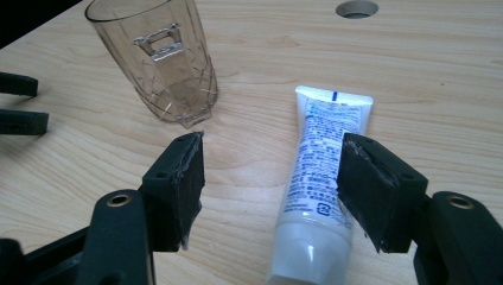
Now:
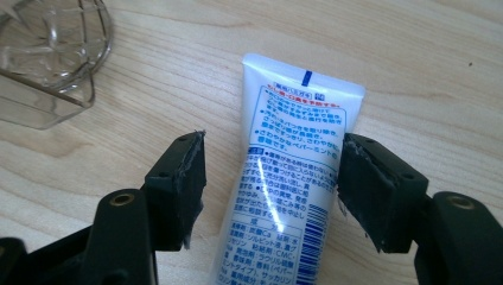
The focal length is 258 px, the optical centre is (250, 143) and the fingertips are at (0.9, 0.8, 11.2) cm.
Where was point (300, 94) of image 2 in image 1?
[331, 105]
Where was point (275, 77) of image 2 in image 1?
[315, 97]
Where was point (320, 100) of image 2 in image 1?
[344, 106]
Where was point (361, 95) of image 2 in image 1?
[370, 102]
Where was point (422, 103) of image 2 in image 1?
[414, 106]
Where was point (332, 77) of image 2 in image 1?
[351, 94]
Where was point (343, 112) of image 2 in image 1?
[360, 112]
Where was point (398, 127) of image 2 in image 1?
[400, 119]
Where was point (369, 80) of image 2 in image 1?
[376, 98]
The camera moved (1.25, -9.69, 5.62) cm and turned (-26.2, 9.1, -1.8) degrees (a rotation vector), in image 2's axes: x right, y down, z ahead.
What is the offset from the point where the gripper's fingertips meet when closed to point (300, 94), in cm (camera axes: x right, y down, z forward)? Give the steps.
In image 1: (331, 105)
Lens distortion: small
Without the rotation = (331, 105) rotated by (26.2, -9.1, 1.8) degrees = (302, -28)
Parallax in y = -28 - 94 = -122 px
Pixels from centre = -28 - 143 = -171 px
Depth = (focal length * move down - pixels from centre * move ahead) / parallax = (258 * (-9.69) - (-171) * 5.62) / (-122) = (-2500.02 - (-961.02)) / (-122) = -1539 / (-122) = 12.6 cm
Right of the camera = (x - centre x) * depth / focal length = (300 - 250) * 12.6 / 258 = 2.4 cm
Down from the camera = (y - centre y) * depth / focal length = (94 - 143) * 12.6 / 258 = -2.4 cm
From the fingertips = (right, down, depth) - fingertips = (2.4, -2.4, 12.6) - (0.9, 0.8, 11.2) = (1.5, -3.2, 1.4) cm
Between the fingers? no
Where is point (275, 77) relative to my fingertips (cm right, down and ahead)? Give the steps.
In image 1: (315, 97)
Lens distortion: small
Without the rotation = (315, 97) rotated by (26.2, -9.1, 1.8) degrees = (285, -41)
Parallax in y = -41 - 77 = -118 px
Pixels from centre = -41 - 143 = -184 px
Depth = (focal length * move down - pixels from centre * move ahead) / parallax = (258 * (-9.69) - (-184) * 5.62) / (-118) = (-2500.02 - (-1034.08)) / (-118) = -1465.94 / (-118) = 12.4 cm
Right of the camera = (x - centre x) * depth / focal length = (275 - 250) * 12.4 / 258 = 1.2 cm
Down from the camera = (y - centre y) * depth / focal length = (77 - 143) * 12.4 / 258 = -3.2 cm
From the fingertips = (right, down, depth) - fingertips = (1.2, -3.2, 12.4) - (0.9, 0.8, 11.2) = (0.3, -4.0, 1.2) cm
Between the fingers? no
